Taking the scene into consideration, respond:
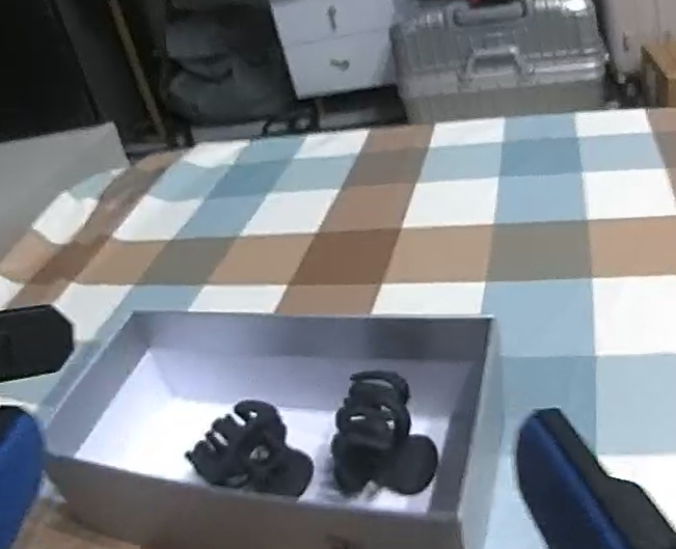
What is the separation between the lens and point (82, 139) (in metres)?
0.658

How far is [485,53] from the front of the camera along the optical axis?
1.326 m

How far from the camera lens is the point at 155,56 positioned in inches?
81.17

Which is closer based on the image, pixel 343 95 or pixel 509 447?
pixel 509 447

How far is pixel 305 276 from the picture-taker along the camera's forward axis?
1.397ft

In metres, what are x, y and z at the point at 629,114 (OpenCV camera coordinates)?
(0.257, -0.135, 0.506)

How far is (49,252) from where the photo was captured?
546 millimetres

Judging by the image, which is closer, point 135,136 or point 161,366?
point 161,366

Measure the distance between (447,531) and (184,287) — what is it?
12.02 inches

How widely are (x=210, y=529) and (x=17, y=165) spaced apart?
0.569 metres

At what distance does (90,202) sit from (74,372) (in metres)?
0.261

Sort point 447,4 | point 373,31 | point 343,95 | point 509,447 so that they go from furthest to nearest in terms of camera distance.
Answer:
point 343,95
point 373,31
point 447,4
point 509,447

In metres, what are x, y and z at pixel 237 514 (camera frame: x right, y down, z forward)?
(-0.034, 0.086, 0.215)

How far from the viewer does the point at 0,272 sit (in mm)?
519

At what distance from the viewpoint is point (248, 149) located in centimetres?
63.0

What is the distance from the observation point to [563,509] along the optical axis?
0.090 metres

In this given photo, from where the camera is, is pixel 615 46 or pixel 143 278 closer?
pixel 143 278

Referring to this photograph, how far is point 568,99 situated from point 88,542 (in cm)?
133.9

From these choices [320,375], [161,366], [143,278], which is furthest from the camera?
[143,278]

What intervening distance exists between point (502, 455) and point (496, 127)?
0.348 metres

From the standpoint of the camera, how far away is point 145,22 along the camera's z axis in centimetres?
204.7

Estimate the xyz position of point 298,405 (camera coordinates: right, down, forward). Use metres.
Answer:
(-0.019, 0.066, 0.318)

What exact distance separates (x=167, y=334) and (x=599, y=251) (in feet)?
0.839
